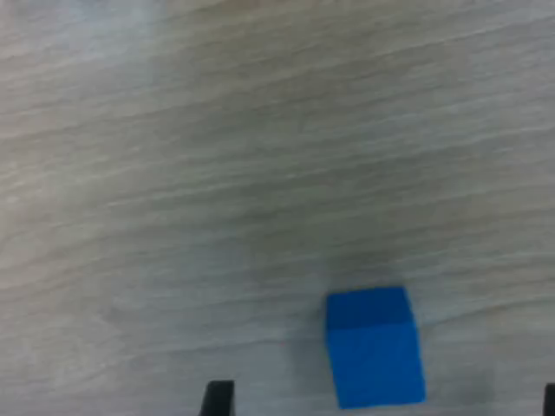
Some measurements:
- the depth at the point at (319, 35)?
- 0.151 m.
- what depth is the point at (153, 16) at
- 0.155 m.
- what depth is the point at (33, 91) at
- 0.165 m.
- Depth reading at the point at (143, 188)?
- 0.170 m.
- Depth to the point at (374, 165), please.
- 0.160 m.
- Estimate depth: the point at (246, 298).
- 0.177 m.
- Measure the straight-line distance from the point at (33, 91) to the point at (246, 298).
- 0.093 m.
